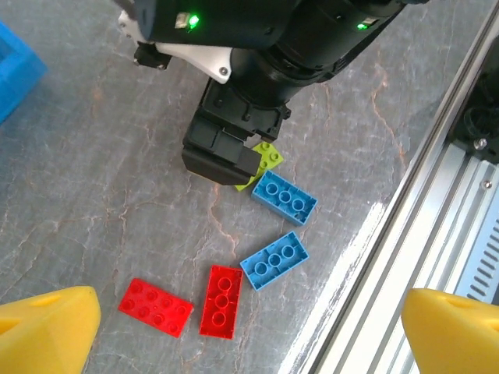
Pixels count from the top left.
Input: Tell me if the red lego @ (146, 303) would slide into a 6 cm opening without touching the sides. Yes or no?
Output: Yes.
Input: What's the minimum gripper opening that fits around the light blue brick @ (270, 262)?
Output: 3.1 cm.
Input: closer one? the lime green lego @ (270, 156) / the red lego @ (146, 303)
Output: The red lego.
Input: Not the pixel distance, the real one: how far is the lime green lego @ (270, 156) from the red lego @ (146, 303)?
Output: 19.7 cm.
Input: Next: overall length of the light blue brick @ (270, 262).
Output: 6.4 cm.
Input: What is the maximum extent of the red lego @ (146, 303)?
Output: 6.4 cm.
